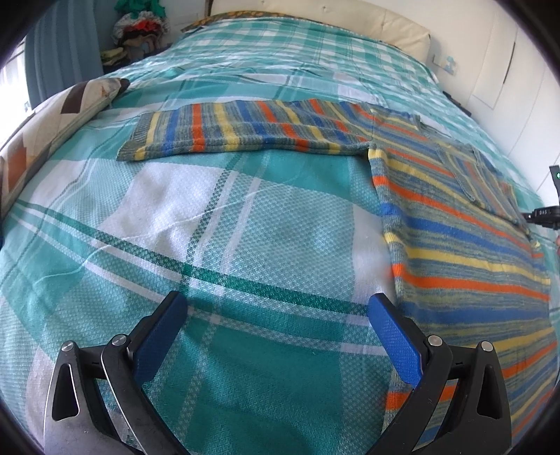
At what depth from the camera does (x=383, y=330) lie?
83mm

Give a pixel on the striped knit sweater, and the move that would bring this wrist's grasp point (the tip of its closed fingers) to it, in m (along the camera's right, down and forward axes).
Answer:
(455, 228), offset (0.163, -0.039, 0.018)

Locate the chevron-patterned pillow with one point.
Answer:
[52,129]

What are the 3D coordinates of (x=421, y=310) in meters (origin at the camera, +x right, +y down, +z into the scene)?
(0.088, 0.047, 0.104)

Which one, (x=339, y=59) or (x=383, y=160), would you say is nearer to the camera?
(x=383, y=160)

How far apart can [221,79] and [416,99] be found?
1.888ft

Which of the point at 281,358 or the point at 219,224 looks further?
the point at 219,224

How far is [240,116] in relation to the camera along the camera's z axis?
0.21m

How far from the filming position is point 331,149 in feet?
0.60

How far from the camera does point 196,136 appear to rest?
6.78 inches

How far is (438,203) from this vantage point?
0.531ft

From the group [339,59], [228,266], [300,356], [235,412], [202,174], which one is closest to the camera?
[235,412]

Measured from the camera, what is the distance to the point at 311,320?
4.01 inches

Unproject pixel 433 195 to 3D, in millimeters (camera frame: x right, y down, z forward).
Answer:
(150, -36, 166)

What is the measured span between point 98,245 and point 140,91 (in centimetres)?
37.0

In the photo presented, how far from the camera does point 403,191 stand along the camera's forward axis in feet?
0.53

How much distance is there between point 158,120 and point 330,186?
0.20 metres

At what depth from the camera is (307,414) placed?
71 millimetres

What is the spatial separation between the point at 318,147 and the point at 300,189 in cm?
5.8
